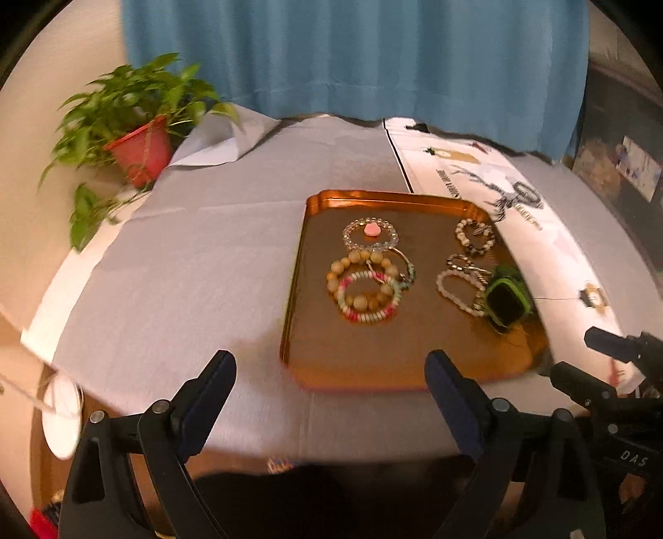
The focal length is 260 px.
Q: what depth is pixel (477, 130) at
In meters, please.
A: 0.495 m
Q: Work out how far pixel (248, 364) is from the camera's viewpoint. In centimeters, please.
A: 20.2 cm
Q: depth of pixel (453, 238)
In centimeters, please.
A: 29.1 cm
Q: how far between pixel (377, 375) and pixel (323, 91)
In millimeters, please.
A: 650 mm
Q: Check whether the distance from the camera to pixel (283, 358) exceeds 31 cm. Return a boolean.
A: false
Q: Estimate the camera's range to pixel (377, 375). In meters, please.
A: 0.193 m
